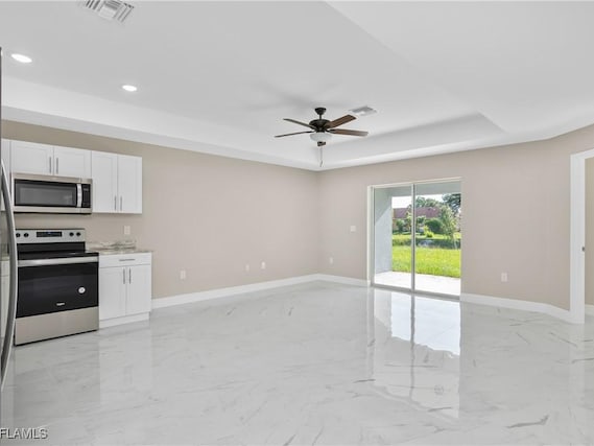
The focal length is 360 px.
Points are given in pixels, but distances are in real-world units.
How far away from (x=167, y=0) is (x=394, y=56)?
1818mm

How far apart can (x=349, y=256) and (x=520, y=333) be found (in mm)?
3670

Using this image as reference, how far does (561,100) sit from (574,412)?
2.78m

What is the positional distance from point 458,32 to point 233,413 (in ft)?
9.24

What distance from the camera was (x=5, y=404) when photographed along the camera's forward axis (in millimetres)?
2493

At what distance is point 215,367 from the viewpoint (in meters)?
3.07

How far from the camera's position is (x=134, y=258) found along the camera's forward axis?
177 inches

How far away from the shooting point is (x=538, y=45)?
2369mm

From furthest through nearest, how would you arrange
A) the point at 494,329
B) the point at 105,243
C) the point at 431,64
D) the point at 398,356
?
the point at 105,243 > the point at 494,329 > the point at 398,356 > the point at 431,64

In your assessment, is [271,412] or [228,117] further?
[228,117]

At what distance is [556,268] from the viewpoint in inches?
181

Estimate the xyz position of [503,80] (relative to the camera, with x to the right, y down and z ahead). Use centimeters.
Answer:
(174, -120, 295)

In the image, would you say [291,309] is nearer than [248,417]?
No

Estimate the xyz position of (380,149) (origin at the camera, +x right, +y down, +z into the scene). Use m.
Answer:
(1.40, -1.22, 5.92)

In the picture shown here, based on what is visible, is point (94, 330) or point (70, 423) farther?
point (94, 330)

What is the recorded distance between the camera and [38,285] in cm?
376

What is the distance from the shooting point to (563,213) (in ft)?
14.8

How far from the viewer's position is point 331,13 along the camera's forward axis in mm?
2415

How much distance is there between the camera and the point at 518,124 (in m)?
4.13

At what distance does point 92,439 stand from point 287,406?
1148mm

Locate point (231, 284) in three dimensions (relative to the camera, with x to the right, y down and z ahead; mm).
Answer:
(-1125, 1058, 6175)

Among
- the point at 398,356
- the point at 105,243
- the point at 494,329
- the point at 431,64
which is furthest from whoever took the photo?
the point at 105,243

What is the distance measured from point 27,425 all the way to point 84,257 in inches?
84.5
